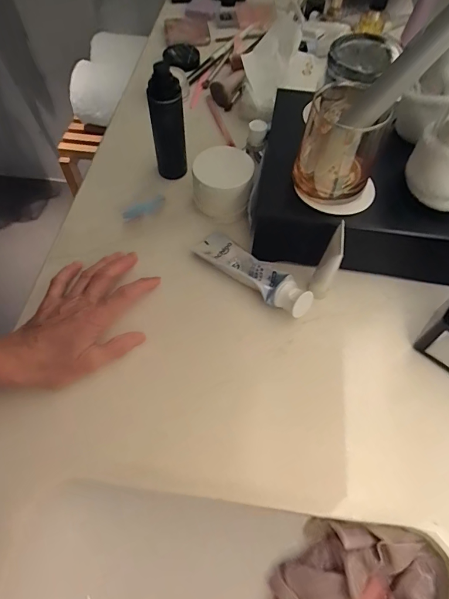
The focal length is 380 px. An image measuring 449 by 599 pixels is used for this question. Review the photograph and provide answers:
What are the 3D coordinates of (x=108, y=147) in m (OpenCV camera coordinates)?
(-0.153, -0.200, 0.507)

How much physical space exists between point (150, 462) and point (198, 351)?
0.371 ft

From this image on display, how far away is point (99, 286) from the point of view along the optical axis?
397mm

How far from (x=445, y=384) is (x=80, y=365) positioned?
353mm

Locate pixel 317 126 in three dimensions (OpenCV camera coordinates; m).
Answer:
(0.087, -0.161, 0.358)

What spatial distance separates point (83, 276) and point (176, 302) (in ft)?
0.326

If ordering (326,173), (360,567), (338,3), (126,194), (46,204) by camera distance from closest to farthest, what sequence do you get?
(360,567) → (326,173) → (126,194) → (338,3) → (46,204)

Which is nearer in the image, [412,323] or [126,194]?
[412,323]

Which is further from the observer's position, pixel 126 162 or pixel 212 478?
pixel 126 162

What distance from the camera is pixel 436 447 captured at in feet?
1.155

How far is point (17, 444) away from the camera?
1.097 feet

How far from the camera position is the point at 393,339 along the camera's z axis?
39.7cm

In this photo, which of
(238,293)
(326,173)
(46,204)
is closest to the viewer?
(326,173)

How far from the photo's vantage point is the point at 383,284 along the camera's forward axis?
43.3 centimetres

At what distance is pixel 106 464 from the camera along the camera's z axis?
0.336 m

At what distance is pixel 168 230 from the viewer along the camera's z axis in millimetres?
459

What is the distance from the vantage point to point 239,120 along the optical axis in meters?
0.599

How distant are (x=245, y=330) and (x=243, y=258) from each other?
8.4 cm

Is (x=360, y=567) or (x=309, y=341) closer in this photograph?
(x=360, y=567)

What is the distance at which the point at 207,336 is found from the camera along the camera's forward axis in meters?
0.400

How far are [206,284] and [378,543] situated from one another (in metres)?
0.285

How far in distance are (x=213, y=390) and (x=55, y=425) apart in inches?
5.82

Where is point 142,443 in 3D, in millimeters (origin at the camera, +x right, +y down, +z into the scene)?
(-75, 132, 350)
